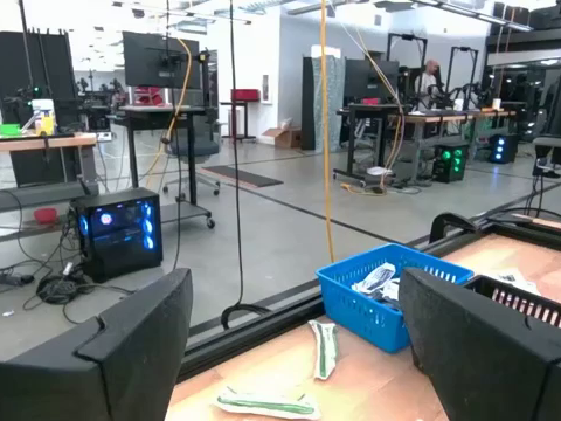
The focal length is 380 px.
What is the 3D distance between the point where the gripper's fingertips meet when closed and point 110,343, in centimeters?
5.8

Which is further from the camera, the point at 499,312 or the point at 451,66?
the point at 451,66

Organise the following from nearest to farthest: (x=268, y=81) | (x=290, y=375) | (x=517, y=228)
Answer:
(x=290, y=375) → (x=517, y=228) → (x=268, y=81)

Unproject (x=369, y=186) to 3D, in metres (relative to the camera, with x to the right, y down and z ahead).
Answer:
(0.898, -0.242, 3.901)

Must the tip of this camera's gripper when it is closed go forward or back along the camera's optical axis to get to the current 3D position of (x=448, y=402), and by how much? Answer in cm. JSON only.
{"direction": "back", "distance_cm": 2.5}

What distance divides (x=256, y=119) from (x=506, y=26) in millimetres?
3397

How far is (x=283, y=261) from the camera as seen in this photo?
7.933ft

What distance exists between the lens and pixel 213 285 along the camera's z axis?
2100 mm

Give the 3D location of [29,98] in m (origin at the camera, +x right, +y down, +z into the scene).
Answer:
(-1.580, -0.703, 2.282)

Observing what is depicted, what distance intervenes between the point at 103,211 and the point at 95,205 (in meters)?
0.055

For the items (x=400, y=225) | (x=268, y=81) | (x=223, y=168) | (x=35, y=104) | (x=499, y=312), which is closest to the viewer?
(x=499, y=312)

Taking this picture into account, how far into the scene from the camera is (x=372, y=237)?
2741 millimetres

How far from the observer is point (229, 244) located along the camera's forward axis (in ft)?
8.688

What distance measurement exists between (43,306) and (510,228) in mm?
2045

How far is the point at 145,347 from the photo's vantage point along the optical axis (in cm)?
7.3

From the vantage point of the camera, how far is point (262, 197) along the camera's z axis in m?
3.758

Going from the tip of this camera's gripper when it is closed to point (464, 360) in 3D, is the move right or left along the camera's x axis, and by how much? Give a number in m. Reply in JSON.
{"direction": "right", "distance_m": 0.034}

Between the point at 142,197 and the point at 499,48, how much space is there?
4913mm

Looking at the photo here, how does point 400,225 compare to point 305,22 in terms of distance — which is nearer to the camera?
point 400,225

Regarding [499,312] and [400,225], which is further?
[400,225]

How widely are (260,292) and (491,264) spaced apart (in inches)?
61.09

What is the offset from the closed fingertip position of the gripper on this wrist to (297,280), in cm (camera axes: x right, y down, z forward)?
(9.0, 38.0, 207.7)

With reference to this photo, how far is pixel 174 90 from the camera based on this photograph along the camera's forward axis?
2.515m

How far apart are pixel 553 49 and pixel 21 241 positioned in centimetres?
590.4

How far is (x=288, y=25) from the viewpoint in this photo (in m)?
5.366

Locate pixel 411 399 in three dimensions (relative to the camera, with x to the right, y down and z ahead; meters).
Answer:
(0.110, 0.158, 0.320)

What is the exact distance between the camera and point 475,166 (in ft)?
16.168
